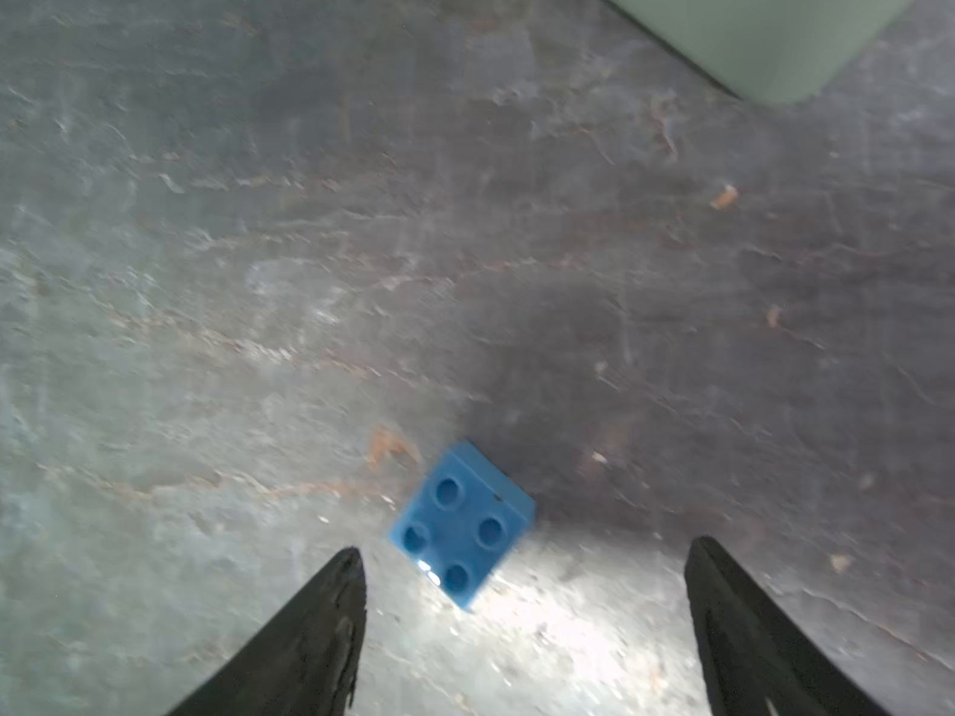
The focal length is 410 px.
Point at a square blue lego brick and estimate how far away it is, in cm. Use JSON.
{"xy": [462, 526], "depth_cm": 12.1}
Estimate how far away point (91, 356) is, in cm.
16.4
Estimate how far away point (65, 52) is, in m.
0.174
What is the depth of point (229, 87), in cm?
16.2
